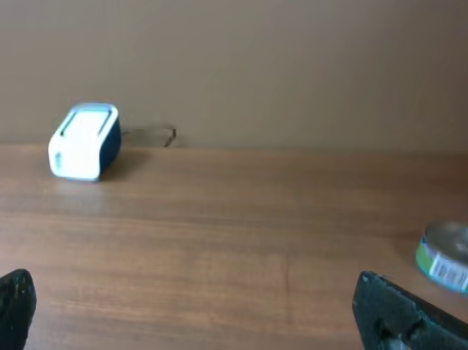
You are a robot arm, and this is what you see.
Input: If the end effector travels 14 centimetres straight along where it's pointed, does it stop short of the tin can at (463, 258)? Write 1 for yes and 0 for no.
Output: 1
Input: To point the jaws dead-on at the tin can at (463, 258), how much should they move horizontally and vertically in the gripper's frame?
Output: right: 26.5 centimetres, down: 14.8 centimetres
